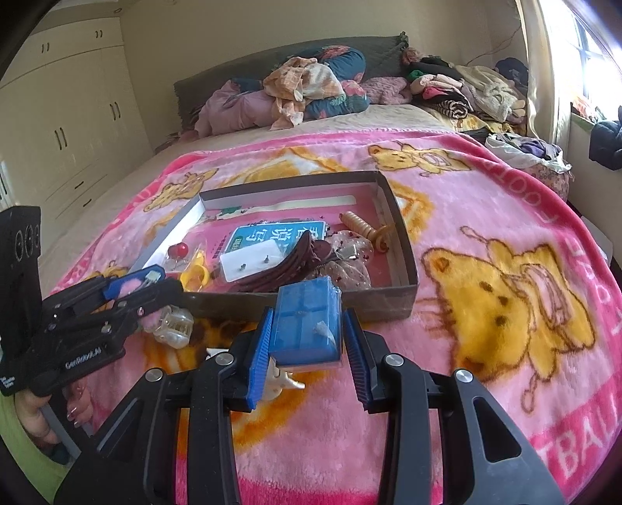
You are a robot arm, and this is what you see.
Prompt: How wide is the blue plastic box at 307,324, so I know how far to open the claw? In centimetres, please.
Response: My estimate is 3.2 centimetres.

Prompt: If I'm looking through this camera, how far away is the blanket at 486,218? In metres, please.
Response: Depth: 0.257 metres.

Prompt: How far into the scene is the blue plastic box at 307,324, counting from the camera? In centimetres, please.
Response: It's roughly 10.3 centimetres from the lens.

